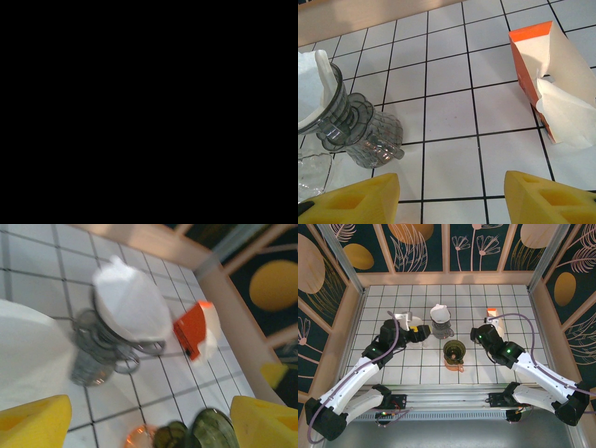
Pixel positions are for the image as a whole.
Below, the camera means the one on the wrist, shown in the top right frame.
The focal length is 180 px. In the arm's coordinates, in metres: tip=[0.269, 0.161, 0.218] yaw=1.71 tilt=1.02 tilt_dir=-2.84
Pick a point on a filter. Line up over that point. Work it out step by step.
Filter: pixel (309, 88)
Going straight down, the gripper lands at: (488, 207)
Offset right in the image ~ -0.209 m
Offset up in the image ~ 0.142 m
Image right, in the arm's axes = (cos(yaw), sin(yaw)) = (cos(1.71), sin(1.71)) = (-0.139, 0.990)
Image up, in the arm's axes = (-sin(yaw), cos(yaw)) = (-0.990, -0.139)
Move = offset right * image right + offset up * image up = -0.209 * (-0.139, 0.990) + 0.142 * (-0.990, -0.139) = (-0.112, -0.227) m
New position = tip + move = (0.269, 0.161) + (-0.112, -0.227) = (0.157, -0.066) m
Length of the move = sqrt((-0.112)**2 + (-0.227)**2) = 0.253 m
Lined up already (within 0.02 m)? 0.253 >= 0.02, so no
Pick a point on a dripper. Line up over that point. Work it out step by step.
Dripper: pixel (363, 135)
Going straight down, the gripper lands at: (488, 207)
Offset right in the image ~ -0.156 m
Offset up in the image ~ 0.092 m
Image right, in the arm's axes = (cos(yaw), sin(yaw)) = (cos(1.71), sin(1.71)) = (-0.139, 0.990)
Image up, in the arm's axes = (-sin(yaw), cos(yaw)) = (-0.990, -0.139)
Move = offset right * image right + offset up * image up = -0.156 * (-0.139, 0.990) + 0.092 * (-0.990, -0.139) = (-0.069, -0.167) m
New position = tip + move = (0.269, 0.161) + (-0.069, -0.167) = (0.200, -0.006) m
Length of the move = sqrt((-0.069)**2 + (-0.167)**2) = 0.181 m
Lined up already (within 0.02 m)? 0.181 >= 0.02, so no
